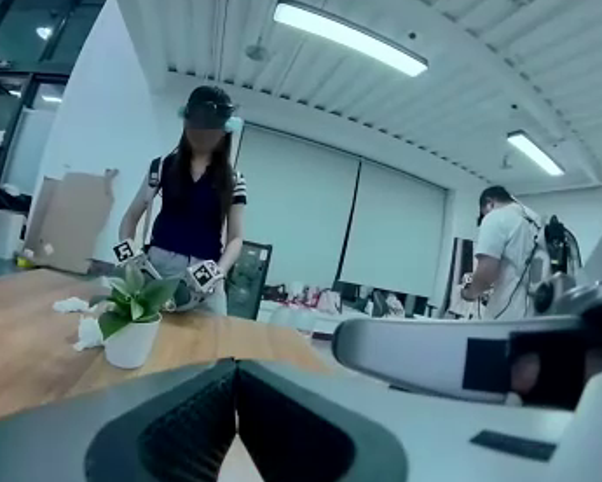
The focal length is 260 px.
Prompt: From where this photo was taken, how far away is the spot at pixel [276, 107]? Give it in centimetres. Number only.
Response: 313.7

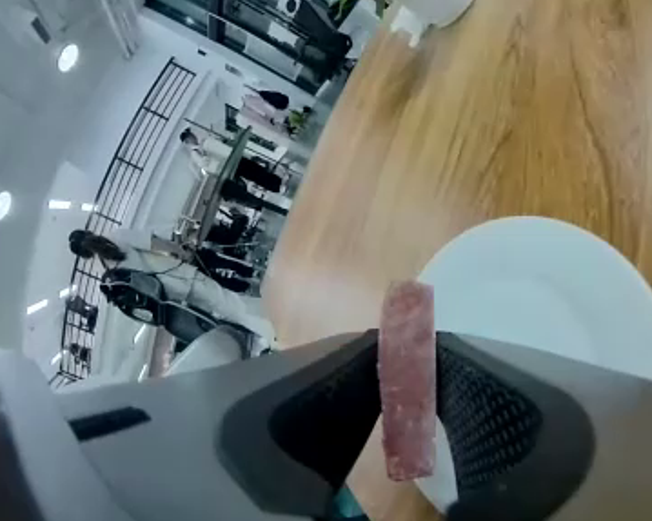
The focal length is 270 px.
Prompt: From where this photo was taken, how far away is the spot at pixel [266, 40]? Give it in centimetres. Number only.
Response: 420.0

